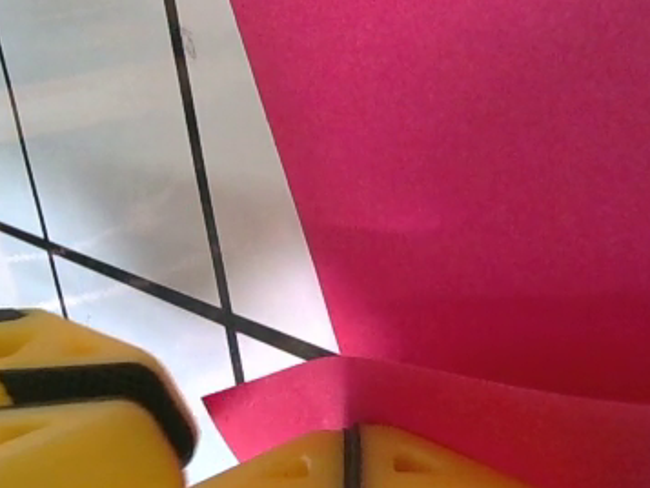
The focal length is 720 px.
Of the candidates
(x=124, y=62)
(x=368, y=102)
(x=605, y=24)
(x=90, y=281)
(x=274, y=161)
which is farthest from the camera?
(x=90, y=281)

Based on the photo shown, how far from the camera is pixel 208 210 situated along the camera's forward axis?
14.2 centimetres

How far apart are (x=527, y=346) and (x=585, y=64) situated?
35 mm

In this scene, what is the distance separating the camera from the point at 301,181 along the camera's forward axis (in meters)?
0.114

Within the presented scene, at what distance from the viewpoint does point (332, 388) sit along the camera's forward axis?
9.5cm

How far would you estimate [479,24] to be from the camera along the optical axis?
7.9cm

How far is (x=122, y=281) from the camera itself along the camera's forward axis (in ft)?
0.611

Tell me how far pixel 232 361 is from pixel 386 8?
0.293ft

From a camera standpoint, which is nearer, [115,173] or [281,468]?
[281,468]

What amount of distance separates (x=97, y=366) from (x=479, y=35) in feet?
0.212

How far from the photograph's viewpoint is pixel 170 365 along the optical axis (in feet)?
0.586

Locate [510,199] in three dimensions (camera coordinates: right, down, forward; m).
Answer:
(0.022, -0.005, 0.083)

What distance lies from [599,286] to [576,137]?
0.017 meters

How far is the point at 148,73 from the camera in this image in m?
0.144

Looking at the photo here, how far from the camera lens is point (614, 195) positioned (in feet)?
0.241

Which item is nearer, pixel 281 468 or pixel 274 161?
pixel 281 468

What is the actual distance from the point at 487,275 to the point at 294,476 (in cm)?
3.3

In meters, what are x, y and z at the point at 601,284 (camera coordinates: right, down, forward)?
(0.030, 0.004, 0.078)

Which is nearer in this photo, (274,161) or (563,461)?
(563,461)

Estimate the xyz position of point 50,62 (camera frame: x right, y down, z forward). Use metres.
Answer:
(-0.069, -0.046, 0.180)

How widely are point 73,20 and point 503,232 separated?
121 millimetres

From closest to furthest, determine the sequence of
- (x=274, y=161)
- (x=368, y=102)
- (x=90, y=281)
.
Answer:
(x=368, y=102) → (x=274, y=161) → (x=90, y=281)

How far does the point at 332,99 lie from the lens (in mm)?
102
